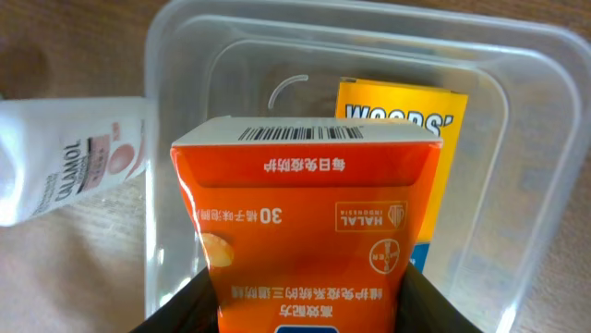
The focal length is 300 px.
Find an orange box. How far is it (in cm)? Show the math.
Pixel: (307, 188)
Endpoints: (195, 225), (420, 225)
Apparent span = 420 - 195 = 225 px
Physical span: about 5.7 cm
Distance = focal length * physical span / apparent span = 300 * 5.7 / 225 = 7.6 cm
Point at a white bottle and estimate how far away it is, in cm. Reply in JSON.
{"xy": [72, 139], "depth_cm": 14.6}
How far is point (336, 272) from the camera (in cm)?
7.6
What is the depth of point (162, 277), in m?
0.253
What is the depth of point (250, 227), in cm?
7.5
